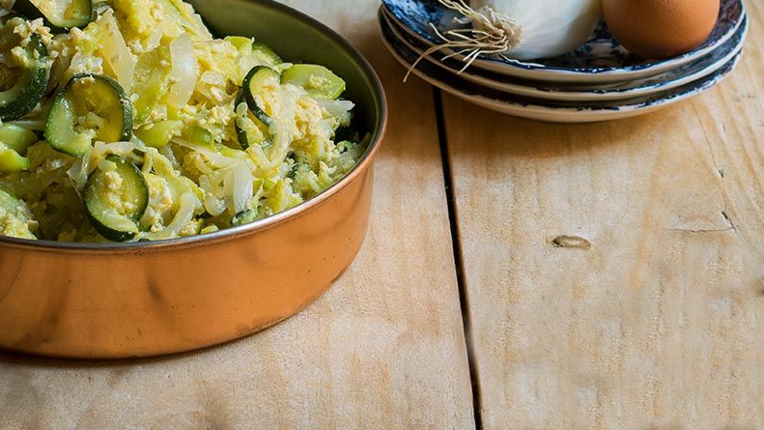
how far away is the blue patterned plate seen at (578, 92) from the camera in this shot ~0.966 m
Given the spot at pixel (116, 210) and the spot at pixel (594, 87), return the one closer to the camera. the spot at pixel (116, 210)
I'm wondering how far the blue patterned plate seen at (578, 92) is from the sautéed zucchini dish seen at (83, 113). ~0.235 m
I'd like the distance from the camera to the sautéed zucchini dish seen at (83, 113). ~0.863 m
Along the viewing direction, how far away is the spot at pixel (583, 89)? ~0.967 m
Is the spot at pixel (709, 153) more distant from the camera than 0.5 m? yes
